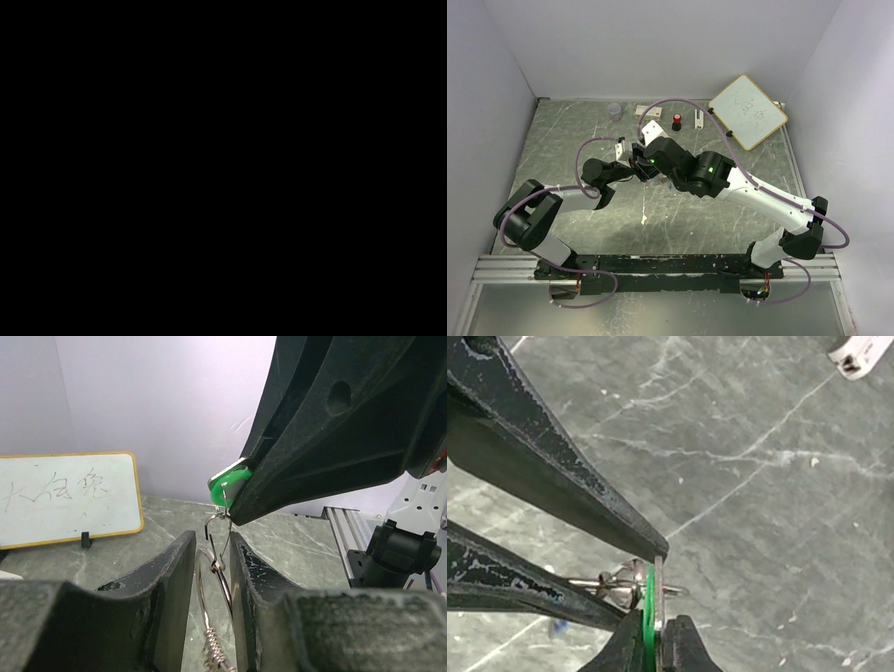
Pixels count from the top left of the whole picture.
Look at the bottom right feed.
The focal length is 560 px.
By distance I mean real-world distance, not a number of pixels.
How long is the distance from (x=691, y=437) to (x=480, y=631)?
0.227m

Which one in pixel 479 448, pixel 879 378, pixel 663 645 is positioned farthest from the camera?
pixel 879 378

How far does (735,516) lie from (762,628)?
0.103 meters

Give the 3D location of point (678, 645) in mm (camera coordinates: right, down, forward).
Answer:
(2, 29, 113)

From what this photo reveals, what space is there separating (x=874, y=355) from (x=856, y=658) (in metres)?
0.289

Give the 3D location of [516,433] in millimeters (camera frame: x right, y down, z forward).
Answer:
(-35, -16, 129)

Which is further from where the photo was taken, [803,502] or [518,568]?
[803,502]

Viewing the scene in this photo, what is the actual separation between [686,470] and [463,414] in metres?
0.348

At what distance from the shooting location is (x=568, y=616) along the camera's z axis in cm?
14.6

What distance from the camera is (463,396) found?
121 mm

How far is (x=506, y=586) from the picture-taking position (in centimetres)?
13.1

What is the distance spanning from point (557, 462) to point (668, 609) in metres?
0.333

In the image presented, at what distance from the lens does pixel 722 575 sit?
47.7cm

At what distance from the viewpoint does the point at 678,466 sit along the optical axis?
469 mm

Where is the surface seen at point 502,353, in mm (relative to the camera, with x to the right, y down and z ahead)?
(-36, -32, 126)

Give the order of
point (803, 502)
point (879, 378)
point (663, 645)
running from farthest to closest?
point (879, 378), point (803, 502), point (663, 645)

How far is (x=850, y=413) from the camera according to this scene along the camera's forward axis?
1.807ft

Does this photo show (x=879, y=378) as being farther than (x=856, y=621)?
Yes

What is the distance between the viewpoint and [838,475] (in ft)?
1.768

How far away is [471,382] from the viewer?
0.395 ft

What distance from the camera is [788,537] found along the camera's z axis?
508 mm

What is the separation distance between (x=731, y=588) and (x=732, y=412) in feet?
0.503

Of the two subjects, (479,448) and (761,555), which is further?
(761,555)
